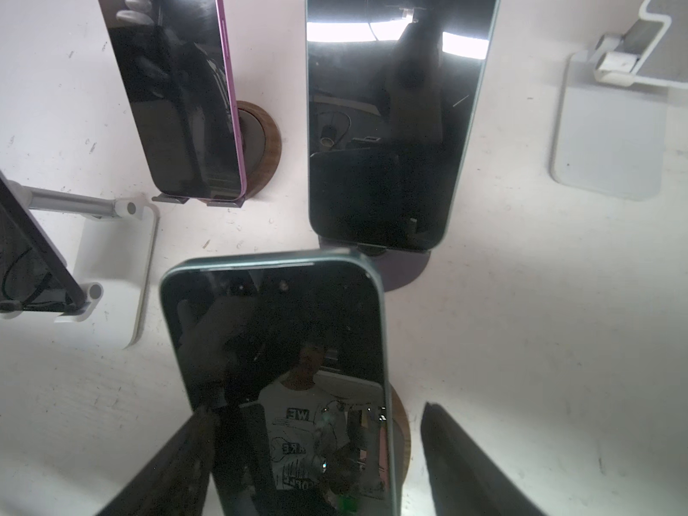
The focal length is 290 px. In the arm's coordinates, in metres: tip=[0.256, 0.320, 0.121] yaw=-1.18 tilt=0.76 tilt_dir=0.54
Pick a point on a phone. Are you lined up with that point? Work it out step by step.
Phone: pixel (280, 357)
Spot straight below the gripper: (321, 420)
Error right in the picture ≈ -0.011 m
Error up in the picture ≈ 0.018 m
Picture right, in the arm's axes = (cos(yaw), sin(yaw)) = (cos(-1.18), sin(-1.18)) = (0.381, -0.925)
Picture up, in the arm's axes = (-sin(yaw), cos(yaw)) = (0.925, 0.381)
Move = error right × picture right + error up × picture up = -0.011 × (0.381, -0.925) + 0.018 × (0.925, 0.381) = (0.012, 0.017) m
Goal = tip + move = (0.256, 0.320) + (0.012, 0.017) = (0.268, 0.337) m
Distance to move = √(0.012² + 0.017²) = 0.021 m
Lined up (within 0.02 m)? 0.021 ≥ 0.02, so no
